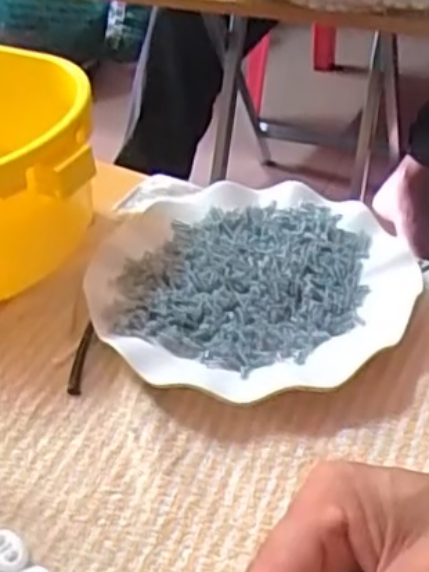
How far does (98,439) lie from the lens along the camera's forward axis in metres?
0.406

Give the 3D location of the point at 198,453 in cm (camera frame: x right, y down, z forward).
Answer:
(-0.8, 8.3, 39.7)

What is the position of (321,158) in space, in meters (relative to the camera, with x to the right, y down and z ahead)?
(0.205, -0.242, 1.512)

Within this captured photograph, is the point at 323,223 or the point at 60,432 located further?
the point at 323,223

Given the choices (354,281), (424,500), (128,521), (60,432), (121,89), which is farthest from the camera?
(121,89)

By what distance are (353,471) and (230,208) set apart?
26.3cm

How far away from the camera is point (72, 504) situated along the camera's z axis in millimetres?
379

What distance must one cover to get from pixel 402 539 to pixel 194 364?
174 millimetres

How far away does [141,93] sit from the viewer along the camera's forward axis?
1.177m

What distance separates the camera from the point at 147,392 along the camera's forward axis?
16.41 inches

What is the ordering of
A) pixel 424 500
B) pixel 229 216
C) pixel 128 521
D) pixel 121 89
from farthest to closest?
pixel 121 89 → pixel 229 216 → pixel 128 521 → pixel 424 500

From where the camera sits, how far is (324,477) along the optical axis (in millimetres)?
287

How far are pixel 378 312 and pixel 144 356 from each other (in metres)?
0.131

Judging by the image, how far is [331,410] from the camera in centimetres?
40.1

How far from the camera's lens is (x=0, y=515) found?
0.376 m

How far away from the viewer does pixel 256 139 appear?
148.0cm

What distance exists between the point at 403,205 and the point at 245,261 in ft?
3.330

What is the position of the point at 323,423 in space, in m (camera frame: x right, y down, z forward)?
(0.055, 0.069, 0.399)

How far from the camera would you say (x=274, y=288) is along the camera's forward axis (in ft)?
1.513

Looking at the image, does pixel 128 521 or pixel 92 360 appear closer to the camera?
pixel 128 521

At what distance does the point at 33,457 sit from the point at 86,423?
31mm

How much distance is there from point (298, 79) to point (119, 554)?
155.3 cm

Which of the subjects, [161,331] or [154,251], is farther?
[154,251]
